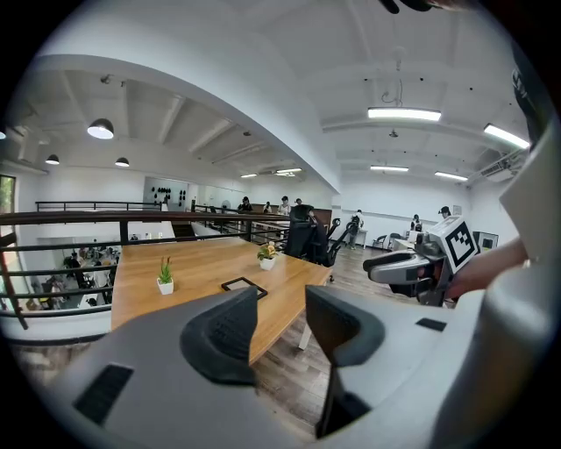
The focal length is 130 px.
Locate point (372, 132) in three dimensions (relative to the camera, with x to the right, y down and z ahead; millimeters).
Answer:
(2401, -2355, 2633)

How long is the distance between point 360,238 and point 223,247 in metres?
5.43

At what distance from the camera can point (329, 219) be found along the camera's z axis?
5.32 m

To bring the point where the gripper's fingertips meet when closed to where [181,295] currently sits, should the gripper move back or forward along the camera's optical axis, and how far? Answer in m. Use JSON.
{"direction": "forward", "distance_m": 0.252}

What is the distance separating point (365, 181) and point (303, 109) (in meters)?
3.88

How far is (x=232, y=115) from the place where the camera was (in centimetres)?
120.1

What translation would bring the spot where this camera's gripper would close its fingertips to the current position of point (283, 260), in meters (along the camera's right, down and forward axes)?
(0.011, 0.198, 0.767)

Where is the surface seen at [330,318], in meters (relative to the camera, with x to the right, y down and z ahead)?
(0.029, 0.056, 0.065)

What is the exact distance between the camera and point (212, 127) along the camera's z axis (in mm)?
3201

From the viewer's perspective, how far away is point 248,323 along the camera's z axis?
3.18 inches

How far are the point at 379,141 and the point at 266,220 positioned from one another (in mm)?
3932

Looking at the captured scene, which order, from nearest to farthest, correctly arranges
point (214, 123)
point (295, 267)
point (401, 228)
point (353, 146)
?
point (295, 267) → point (214, 123) → point (353, 146) → point (401, 228)

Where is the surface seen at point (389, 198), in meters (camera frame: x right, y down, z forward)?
(4.202, -0.945, 4.224)

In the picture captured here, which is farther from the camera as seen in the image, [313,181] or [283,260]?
[313,181]

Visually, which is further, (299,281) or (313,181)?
(313,181)

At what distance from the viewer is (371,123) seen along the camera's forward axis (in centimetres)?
224.8

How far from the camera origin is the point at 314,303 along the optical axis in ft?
0.27

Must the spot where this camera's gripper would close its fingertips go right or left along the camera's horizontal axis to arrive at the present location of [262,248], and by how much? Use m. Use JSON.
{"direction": "left", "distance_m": 0.106}

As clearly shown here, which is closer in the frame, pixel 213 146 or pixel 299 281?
pixel 299 281

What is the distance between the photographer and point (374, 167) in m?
3.53

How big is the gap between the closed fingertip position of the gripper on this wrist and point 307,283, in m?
0.55

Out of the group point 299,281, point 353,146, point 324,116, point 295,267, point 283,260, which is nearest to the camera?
point 299,281

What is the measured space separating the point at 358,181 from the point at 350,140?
2.02 metres

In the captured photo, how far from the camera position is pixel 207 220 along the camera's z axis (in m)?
1.15

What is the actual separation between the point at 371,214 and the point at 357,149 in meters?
2.56

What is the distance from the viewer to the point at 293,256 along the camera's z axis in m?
1.18

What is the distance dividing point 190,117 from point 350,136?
447.5cm
